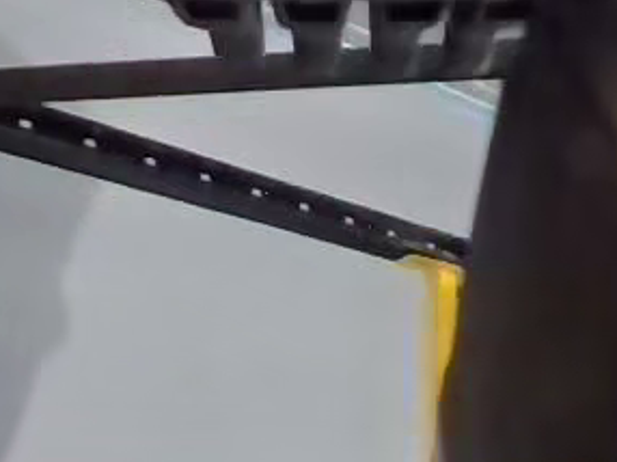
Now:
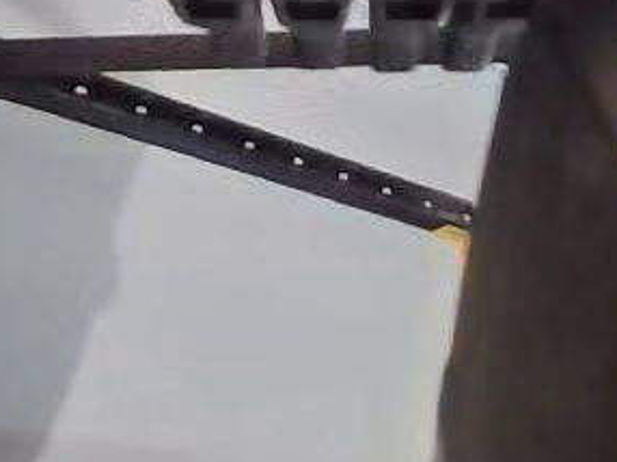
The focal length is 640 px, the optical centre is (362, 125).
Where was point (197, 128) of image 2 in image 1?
[150, 161]
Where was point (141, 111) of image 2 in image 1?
[89, 144]
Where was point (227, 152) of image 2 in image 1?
[183, 185]
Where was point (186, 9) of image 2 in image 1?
on the gripper
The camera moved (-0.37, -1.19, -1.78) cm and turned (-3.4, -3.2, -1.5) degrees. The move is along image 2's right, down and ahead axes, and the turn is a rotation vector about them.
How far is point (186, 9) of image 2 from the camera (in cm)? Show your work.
Same point in image 1: it moves with the camera, so can't triangulate
Estimated depth: about 9.8 cm
